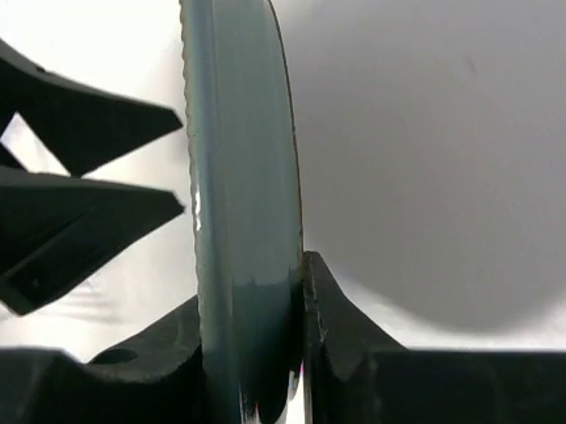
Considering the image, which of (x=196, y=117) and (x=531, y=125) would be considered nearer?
(x=196, y=117)

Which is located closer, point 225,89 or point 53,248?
point 225,89

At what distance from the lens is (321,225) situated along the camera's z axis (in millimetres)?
272

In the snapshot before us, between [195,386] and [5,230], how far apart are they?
7.23 inches

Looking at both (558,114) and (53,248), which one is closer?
(558,114)

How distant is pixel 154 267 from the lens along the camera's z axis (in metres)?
0.407

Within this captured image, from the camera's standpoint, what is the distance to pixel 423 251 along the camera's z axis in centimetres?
23.2

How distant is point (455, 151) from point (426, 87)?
3.0 cm

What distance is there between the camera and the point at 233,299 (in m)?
0.074

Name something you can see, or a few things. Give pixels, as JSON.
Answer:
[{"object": "teal plate", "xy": [240, 147]}]

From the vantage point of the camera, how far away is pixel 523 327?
8.09 inches

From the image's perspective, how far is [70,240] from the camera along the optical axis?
22.6cm

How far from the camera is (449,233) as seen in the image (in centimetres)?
22.1

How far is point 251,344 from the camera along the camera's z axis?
0.083 metres

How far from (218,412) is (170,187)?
30.4cm

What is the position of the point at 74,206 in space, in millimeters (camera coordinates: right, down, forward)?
(-88, -2, 218)

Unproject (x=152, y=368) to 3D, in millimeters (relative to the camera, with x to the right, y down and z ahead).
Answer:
(-17, 20, 68)

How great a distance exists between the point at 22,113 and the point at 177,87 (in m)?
0.096
